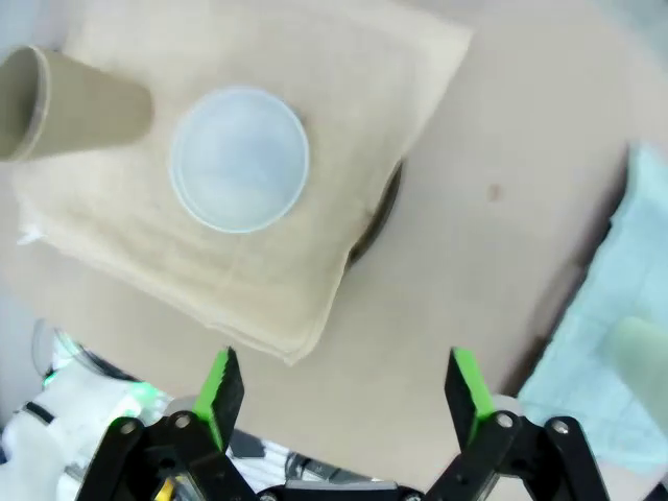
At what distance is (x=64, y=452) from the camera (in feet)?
1.276

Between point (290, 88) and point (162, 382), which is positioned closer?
point (290, 88)

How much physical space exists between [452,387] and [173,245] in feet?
1.013

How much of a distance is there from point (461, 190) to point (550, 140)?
0.105m

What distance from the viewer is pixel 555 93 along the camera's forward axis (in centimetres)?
29.9

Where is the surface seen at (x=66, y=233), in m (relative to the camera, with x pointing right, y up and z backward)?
(-0.313, 0.029, -0.356)

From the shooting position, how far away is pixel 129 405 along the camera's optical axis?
1.834 ft

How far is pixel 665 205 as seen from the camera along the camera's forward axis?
0.963 feet

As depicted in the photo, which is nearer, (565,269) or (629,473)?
(565,269)

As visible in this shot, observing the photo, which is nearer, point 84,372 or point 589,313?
point 589,313

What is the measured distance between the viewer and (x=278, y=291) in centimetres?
35.8

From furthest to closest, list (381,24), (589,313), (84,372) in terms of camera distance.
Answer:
(84,372) > (589,313) > (381,24)

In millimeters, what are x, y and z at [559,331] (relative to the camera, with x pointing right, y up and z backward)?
(227, -75, -340)

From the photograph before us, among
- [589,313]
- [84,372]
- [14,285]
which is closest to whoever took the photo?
[589,313]

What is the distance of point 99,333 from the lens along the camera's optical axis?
0.398 m

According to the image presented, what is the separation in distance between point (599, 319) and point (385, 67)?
0.340m

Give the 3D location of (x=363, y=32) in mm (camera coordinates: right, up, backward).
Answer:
(22, 202, -297)

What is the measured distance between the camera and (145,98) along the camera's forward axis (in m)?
0.310

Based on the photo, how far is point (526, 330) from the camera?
359 millimetres

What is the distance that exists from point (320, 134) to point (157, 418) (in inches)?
22.14

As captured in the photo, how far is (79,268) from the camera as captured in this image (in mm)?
381

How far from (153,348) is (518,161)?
0.435 meters

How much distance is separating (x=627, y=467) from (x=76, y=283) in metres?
0.822
